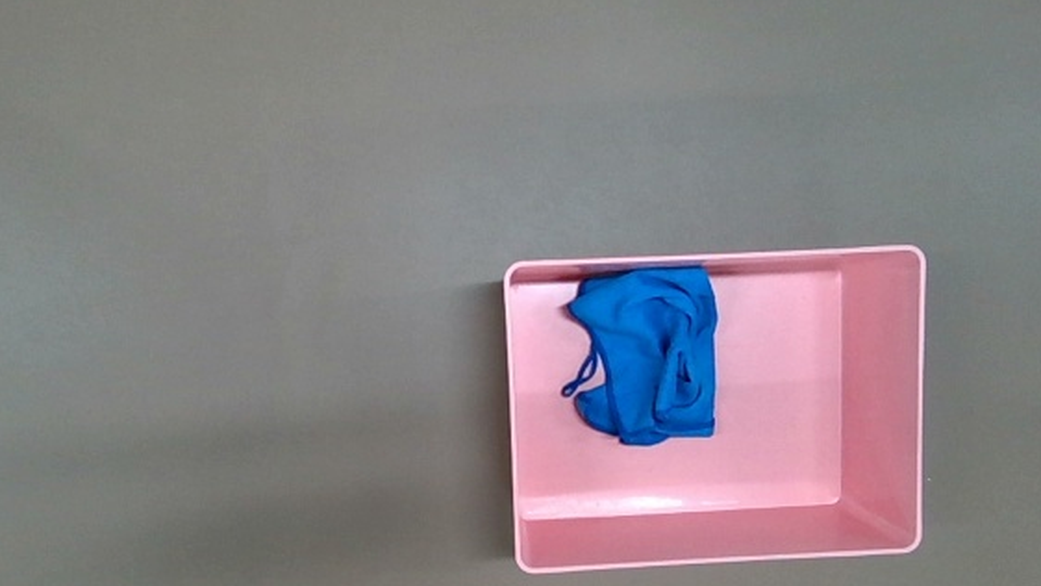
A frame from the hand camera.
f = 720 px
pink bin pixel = (701, 536)
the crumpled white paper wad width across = no crumpled white paper wad in view
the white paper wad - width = not in view
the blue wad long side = 16 cm
